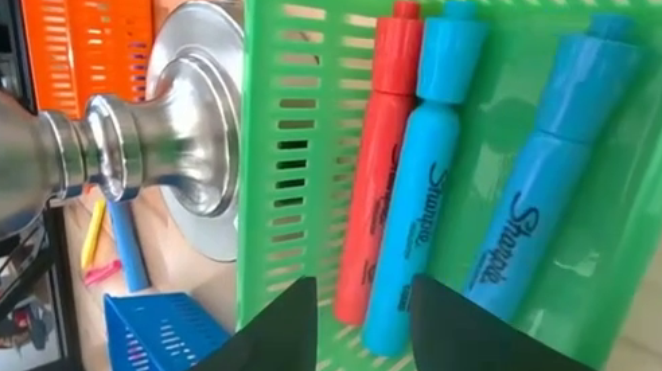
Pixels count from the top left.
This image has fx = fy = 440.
Compute the depth of the red marker near [374, 176] in camera coordinates. Use centimetres.
15.4

Along the gripper's pointing direction, how far is the fingertip plane from the green tray near [281, 149] in centimetres?
5.5

Is the green tray near [281, 149] higher or lower than the gripper's aim point in the wrist camera, and by what distance in centimetres?
up 2.5

is the green tray near [281, 149] left of the jaws
Answer yes or no.
Yes

